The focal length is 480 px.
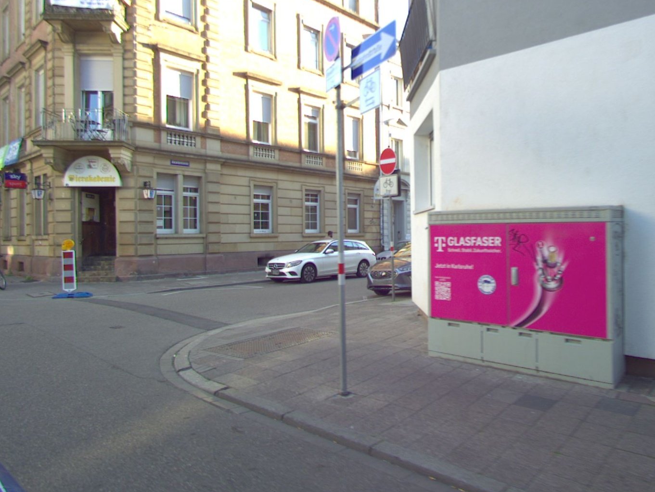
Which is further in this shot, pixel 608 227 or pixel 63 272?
pixel 63 272

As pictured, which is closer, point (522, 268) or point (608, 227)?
point (608, 227)

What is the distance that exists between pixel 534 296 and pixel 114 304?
10.1 meters

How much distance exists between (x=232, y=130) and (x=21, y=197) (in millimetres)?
9005

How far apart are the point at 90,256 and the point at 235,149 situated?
6.54 metres

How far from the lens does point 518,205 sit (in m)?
5.12

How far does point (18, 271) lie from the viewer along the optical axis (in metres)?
20.6

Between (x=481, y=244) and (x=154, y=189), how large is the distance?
14.8m

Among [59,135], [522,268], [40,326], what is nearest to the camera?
[522,268]

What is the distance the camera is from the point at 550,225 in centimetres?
452

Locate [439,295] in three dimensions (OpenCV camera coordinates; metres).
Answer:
(1.48, 0.64, 6.22)

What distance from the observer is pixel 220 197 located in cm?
1931

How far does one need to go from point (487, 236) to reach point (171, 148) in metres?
15.1

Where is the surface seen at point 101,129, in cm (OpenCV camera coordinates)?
(-779, -394, 1732)

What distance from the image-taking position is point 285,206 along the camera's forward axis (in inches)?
852

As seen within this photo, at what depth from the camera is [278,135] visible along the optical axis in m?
21.4

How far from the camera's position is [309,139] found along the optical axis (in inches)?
911

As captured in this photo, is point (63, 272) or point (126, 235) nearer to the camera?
point (63, 272)

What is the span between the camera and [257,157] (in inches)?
807

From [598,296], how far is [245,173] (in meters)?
17.3

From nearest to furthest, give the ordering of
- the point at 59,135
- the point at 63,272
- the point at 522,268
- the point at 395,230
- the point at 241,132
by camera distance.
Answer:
1. the point at 522,268
2. the point at 63,272
3. the point at 59,135
4. the point at 241,132
5. the point at 395,230

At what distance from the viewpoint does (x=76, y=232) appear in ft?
56.2

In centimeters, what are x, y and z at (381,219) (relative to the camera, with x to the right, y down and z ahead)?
(302, -139, 2625)
